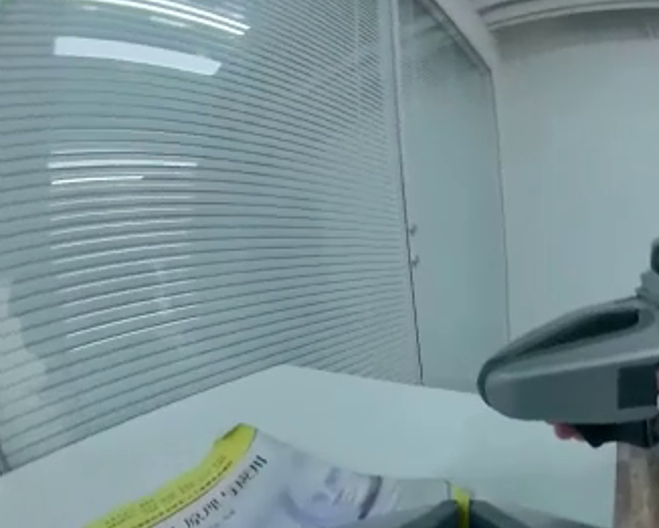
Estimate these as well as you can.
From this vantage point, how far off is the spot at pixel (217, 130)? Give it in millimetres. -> 649 millimeters.
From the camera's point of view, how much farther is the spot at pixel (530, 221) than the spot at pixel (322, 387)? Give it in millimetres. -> 1137 millimeters.
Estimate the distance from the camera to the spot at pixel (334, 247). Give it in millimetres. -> 814 millimeters.
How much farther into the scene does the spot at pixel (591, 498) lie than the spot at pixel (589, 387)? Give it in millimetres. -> 32 millimeters.
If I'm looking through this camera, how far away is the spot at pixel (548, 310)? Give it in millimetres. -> 1501 millimeters.
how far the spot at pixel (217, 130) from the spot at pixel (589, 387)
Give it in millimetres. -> 725 millimeters.
